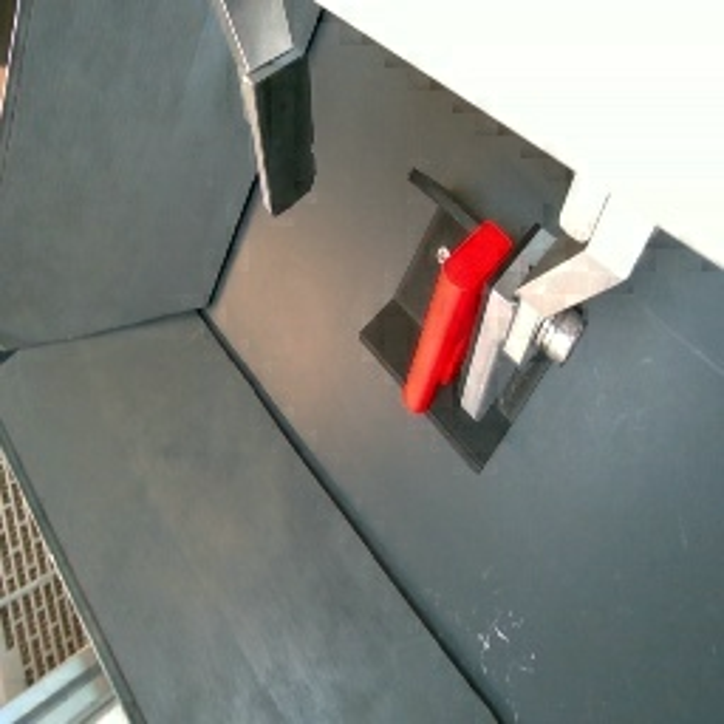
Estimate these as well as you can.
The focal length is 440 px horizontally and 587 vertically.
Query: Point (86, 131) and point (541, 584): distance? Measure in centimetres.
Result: About 47.9 centimeters.
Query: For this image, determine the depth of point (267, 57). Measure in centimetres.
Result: That's 13.8 centimeters.
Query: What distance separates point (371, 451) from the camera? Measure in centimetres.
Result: Approximately 39.5 centimeters.
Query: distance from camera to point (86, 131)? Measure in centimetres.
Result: Estimated at 39.3 centimeters.
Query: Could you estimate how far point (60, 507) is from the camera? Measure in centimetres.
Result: Somewhere near 40.3 centimeters.
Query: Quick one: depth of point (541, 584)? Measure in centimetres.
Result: 33.1 centimeters or so.
